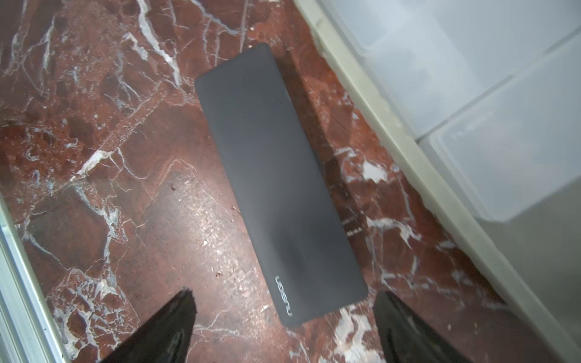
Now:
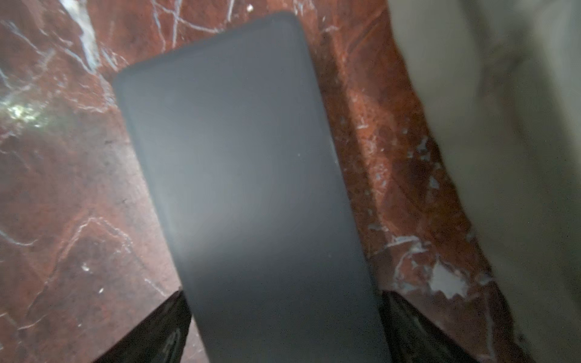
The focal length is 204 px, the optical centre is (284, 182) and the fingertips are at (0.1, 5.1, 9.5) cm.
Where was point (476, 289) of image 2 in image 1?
[392, 174]
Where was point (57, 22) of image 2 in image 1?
[163, 68]
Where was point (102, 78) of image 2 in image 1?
[182, 89]
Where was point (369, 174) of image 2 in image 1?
[318, 117]
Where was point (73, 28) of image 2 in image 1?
[169, 69]
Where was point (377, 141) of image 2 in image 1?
[320, 98]
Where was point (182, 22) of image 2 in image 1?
[219, 58]
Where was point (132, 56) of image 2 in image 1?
[196, 77]
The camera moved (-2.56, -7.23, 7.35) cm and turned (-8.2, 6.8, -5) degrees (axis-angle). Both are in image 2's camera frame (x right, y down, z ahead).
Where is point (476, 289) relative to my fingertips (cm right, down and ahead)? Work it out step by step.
Same point in image 1: (392, 174)
Lens distortion: small
With the camera's turn undone = (392, 174) rotated by (8.2, -6.8, 5) degrees = (365, 154)
Disparity in y = 154 - 289 = -135 px
Pixels from centre = 154 - 182 = -28 px
Depth = (focal length · move down - pixels from centre · move ahead) / disparity = (204 · (-7.23) - (-28) · 7.35) / (-135) = (-1474.92 - (-205.8)) / (-135) = -1269.12 / (-135) = 9.4 cm
Right of the camera ≈ 8.9 cm
Down from the camera ≈ 4.6 cm
Offset = (right, down, depth) - fingertips = (8.9, 4.6, 9.4) - (0.1, 5.1, 9.5) = (8.8, -0.5, -0.1) cm
Is that point where the fingertips would close? no
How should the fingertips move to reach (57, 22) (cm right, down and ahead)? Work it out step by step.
Same point in image 1: (163, 68)
Lens distortion: small
With the camera's turn undone = (163, 68) rotated by (8.2, -6.8, 5) degrees = (126, 0)
Disparity in x = 126 - 57 = 69 px
Pixels from centre = 126 - 284 = -158 px
Depth = (focal length · move right - pixels from centre · move ahead) / disparity = (204 · (-2.56) - (-158) · 7.35) / 69 = (-522.24 - (-1161.3)) / 69 = 639.06 / 69 = 9.3 cm
Right of the camera ≈ -10.4 cm
Down from the camera ≈ -6.8 cm
Offset = (right, down, depth) - fingertips = (-10.4, -6.8, 9.3) - (0.1, 5.1, 9.5) = (-10.5, -11.9, -0.2) cm
Is that point where the fingertips would close? no
